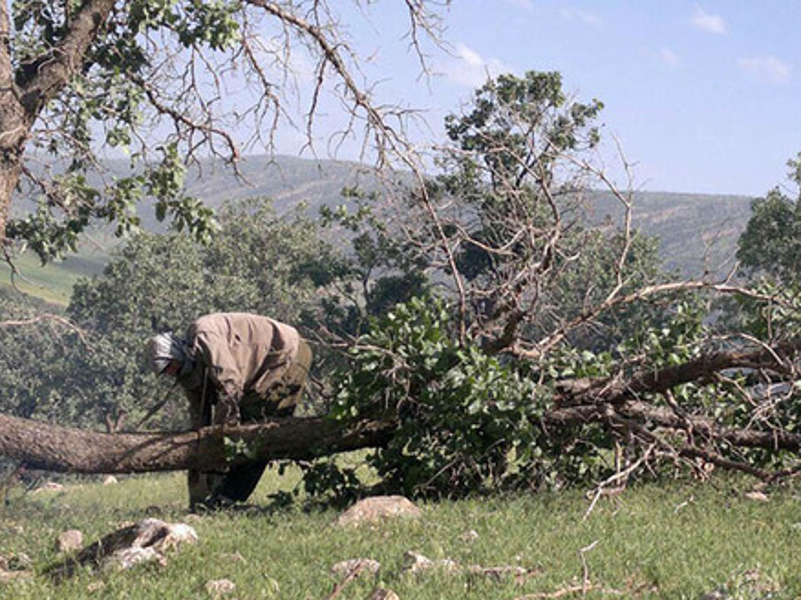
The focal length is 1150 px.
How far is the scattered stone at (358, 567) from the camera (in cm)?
650.4
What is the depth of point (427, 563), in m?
6.545
